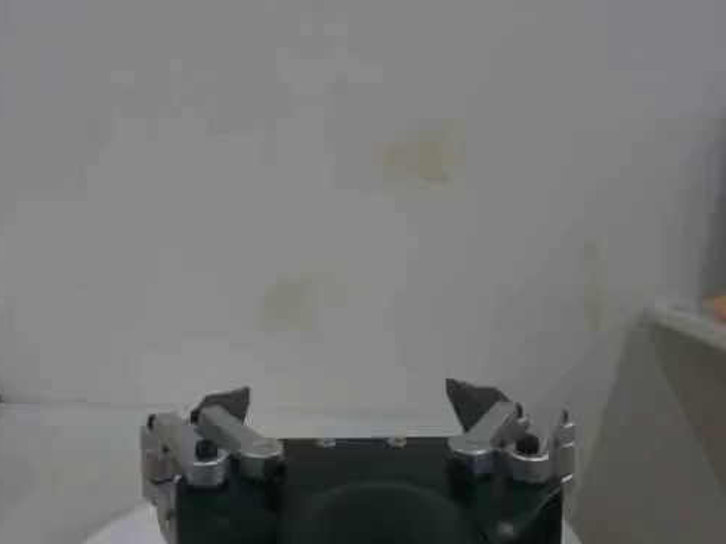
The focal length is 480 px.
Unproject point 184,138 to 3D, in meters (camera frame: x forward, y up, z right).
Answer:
(0.540, 0.153, -0.205)

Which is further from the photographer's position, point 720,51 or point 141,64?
point 720,51

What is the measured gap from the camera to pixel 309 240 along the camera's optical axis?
0.573 m

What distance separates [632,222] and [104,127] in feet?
2.096

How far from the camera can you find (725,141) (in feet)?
2.005

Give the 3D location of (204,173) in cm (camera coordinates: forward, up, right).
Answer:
(54.8, 11.4, -18.4)

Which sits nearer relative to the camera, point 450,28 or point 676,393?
point 450,28

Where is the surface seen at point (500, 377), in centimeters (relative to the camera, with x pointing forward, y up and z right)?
(62.7, -13.5, 17.4)

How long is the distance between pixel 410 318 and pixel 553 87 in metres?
0.317

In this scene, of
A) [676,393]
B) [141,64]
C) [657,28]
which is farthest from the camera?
[676,393]

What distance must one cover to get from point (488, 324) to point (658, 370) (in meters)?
0.239

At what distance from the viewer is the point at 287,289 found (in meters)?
0.579

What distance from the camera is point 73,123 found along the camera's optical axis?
52.6cm

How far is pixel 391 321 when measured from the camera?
1.964ft

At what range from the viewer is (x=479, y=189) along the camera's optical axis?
586 mm

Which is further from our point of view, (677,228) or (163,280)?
(677,228)

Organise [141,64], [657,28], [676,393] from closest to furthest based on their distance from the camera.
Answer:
[141,64], [657,28], [676,393]

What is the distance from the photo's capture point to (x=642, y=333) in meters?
0.639

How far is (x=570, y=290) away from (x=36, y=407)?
2.209ft

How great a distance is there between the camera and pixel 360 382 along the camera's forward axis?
606 millimetres

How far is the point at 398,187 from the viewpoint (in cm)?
57.4

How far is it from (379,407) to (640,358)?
34.5 centimetres

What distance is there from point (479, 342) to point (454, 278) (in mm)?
89
